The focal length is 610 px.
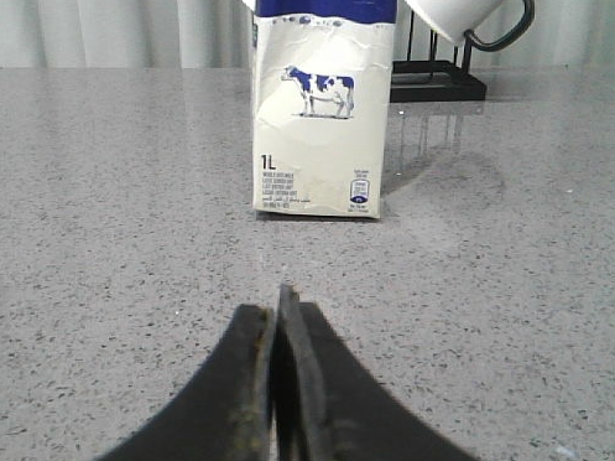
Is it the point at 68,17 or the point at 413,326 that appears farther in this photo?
the point at 68,17

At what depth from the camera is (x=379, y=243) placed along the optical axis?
13.02 inches

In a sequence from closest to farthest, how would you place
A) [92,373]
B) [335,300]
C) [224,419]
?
[224,419] → [92,373] → [335,300]

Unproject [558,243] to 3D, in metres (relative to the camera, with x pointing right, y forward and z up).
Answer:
(0.133, 0.336, -0.007)

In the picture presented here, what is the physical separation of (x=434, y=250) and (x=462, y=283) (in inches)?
1.28

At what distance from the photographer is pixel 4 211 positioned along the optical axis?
14.19 inches

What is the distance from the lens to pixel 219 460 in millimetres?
62

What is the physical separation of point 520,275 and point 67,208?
25.9cm

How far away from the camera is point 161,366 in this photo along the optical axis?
23.7cm

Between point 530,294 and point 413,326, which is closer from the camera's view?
point 413,326

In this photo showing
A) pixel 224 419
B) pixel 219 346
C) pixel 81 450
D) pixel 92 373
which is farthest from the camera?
pixel 92 373

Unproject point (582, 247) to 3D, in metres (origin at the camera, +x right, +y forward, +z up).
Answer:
(0.144, 0.332, -0.008)

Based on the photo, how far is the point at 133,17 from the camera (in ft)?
2.32

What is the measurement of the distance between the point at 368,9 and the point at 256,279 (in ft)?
0.47

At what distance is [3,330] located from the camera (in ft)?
0.84

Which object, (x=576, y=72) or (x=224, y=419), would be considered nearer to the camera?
(x=224, y=419)

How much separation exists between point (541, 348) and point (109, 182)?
11.17 inches

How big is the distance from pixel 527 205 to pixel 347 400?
0.33 metres

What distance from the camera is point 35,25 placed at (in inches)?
27.76

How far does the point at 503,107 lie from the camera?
0.58m

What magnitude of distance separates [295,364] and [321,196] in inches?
10.11

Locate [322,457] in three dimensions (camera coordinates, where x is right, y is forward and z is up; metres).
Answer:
(0.001, 0.064, -0.023)

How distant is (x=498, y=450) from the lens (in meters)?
0.21
